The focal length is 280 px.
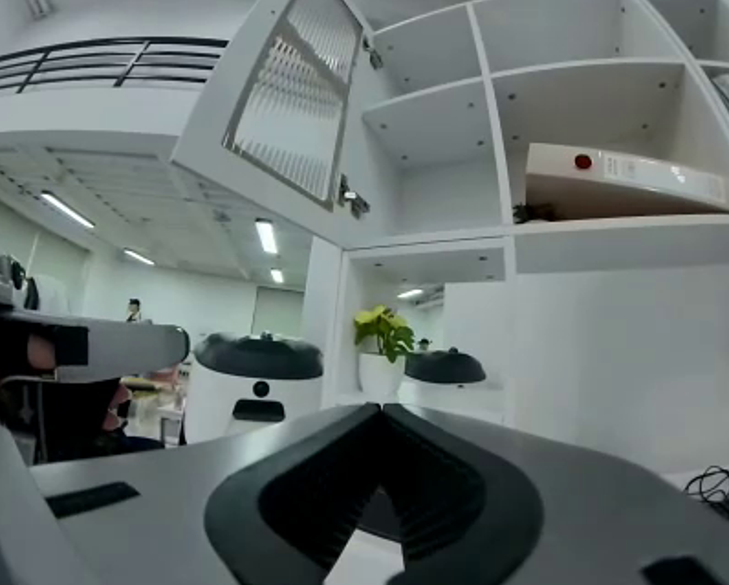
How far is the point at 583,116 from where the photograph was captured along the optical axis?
1.356 feet

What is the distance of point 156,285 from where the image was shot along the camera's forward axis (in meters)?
4.318

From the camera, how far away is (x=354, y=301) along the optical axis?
484 millimetres

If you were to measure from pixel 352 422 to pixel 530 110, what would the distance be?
638 millimetres

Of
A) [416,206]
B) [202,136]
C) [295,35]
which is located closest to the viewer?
[202,136]

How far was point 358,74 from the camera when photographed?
0.519 meters

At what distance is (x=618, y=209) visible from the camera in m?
0.312

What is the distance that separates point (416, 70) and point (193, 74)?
2.286 metres

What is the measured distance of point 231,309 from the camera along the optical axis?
181.16 inches

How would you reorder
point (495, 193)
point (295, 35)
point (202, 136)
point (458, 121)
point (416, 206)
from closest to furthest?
point (202, 136), point (295, 35), point (458, 121), point (495, 193), point (416, 206)

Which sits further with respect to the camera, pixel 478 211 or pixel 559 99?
pixel 478 211

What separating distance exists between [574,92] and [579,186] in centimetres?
25.5

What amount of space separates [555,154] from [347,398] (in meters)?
0.490

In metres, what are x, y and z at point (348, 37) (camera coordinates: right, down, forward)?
(-0.046, -0.576, 0.486)

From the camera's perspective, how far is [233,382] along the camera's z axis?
2.739 ft

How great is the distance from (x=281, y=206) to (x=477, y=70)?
73.6cm

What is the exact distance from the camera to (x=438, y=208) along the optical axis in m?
0.649

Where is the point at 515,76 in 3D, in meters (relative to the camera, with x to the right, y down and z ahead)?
(0.270, -0.390, 0.374)

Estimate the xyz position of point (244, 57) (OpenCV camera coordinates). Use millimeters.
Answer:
(-168, -310, 286)

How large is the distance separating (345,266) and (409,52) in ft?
2.174

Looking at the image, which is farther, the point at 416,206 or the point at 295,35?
the point at 416,206

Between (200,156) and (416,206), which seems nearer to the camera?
(200,156)

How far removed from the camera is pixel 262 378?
2.827 feet
